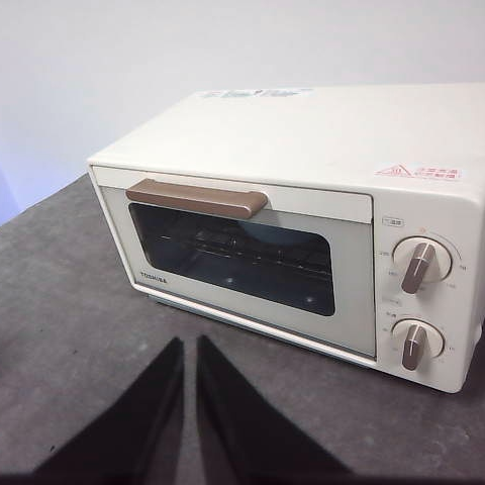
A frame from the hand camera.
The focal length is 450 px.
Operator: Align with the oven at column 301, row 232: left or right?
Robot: That's right.
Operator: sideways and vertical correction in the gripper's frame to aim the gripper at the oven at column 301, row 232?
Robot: Move the gripper 4 inches right and 2 inches down.
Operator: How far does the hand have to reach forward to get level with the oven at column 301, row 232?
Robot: Roughly 9 inches.
